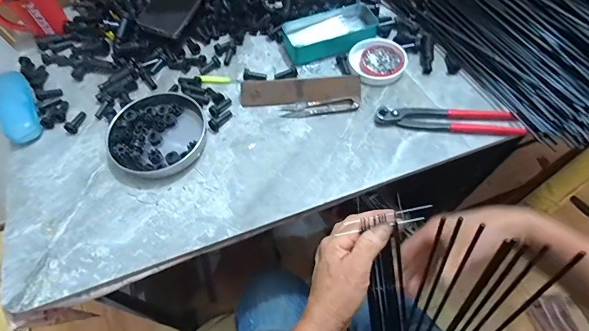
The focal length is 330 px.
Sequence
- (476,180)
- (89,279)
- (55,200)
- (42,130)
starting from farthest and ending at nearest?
(476,180)
(42,130)
(55,200)
(89,279)

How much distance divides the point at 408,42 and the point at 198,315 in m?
0.963

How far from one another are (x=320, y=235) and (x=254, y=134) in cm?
79.3

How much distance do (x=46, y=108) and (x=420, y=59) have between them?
61.4cm

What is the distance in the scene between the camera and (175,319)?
3.263 feet

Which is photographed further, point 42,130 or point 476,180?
point 476,180

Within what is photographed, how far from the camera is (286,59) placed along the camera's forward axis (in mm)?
579

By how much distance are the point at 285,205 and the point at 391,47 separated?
0.329 metres

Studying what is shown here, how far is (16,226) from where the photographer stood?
0.422 metres

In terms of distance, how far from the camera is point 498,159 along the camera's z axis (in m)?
0.944

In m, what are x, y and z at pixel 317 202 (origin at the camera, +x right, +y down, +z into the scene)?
(0.029, 0.049, 0.436)

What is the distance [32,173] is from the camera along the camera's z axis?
467 mm

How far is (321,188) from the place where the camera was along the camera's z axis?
0.446 m

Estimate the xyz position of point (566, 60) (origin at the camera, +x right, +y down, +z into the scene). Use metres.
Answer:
(0.384, -0.147, 0.506)

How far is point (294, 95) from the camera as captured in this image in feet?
1.712

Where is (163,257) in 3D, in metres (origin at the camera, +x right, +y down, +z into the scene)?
(-0.162, 0.113, 0.396)

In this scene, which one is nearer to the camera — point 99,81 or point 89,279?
point 89,279

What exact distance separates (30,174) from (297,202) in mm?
391

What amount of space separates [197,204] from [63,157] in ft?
0.754

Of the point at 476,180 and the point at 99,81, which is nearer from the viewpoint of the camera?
the point at 99,81

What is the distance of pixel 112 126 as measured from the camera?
1.564 feet

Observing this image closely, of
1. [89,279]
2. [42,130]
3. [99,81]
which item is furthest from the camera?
[99,81]

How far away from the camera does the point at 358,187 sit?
0.445 metres
